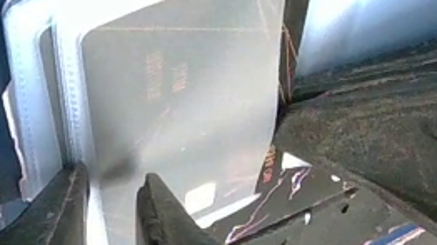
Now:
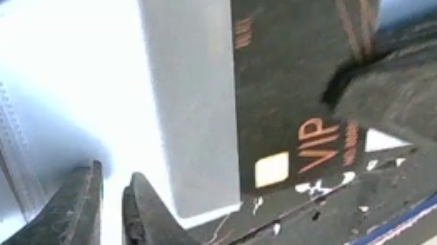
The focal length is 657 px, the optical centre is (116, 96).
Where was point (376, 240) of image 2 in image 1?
[396, 240]
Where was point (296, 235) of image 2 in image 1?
[323, 227]
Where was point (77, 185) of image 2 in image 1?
moved
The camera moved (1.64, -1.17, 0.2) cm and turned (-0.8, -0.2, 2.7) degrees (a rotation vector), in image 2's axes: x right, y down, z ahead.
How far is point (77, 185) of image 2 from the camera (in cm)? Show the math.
Match in image 1: it moved, so can't triangulate
Depth ≈ 12.6 cm
